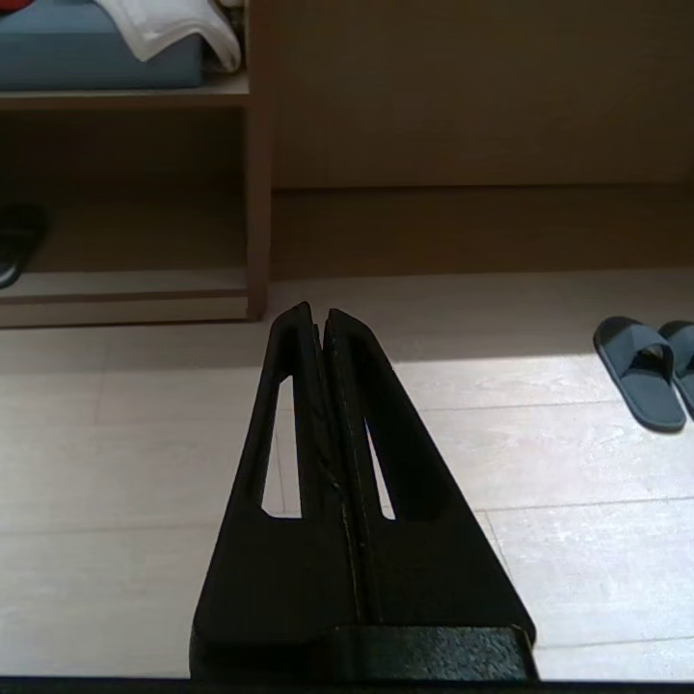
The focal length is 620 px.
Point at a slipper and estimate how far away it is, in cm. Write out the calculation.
Location: (635, 350)
Edge pixels: (618, 388), (672, 358)
Span in pixels = √((672 - 618)² + (388 - 358)²) = 62 px
Actual span ≈ 10.9 cm
Distance = focal length × actual span / span in pixels = 620 × 10.9 / 62 = 109.0 cm
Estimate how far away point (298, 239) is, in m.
1.422
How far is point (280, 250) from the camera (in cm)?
138.7
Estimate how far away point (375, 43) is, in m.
1.387
